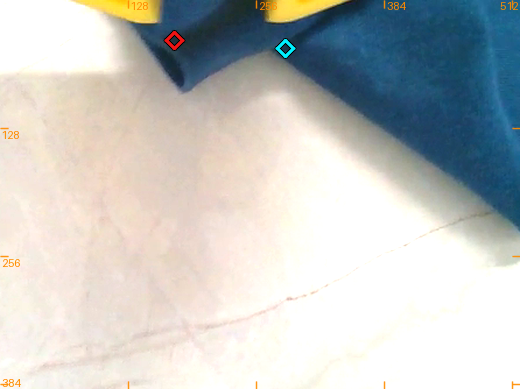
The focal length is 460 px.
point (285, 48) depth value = 0.112 m.
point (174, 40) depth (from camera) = 0.105 m.
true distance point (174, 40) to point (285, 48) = 0.027 m.
